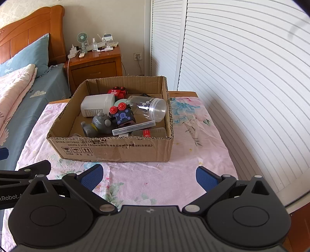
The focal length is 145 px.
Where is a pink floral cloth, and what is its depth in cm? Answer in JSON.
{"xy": [194, 139], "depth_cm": 33.2}
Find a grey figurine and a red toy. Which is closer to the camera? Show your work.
Grey figurine: at (99, 124), depth ≈ 29.5 cm
Red toy: at (118, 92), depth ≈ 39.5 cm
Depths: 29.5 < 39.5
Answer: grey figurine
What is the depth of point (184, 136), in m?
0.339
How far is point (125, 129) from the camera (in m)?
0.277
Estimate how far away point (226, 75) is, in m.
0.415
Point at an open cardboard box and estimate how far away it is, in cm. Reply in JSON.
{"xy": [116, 149], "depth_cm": 25.6}
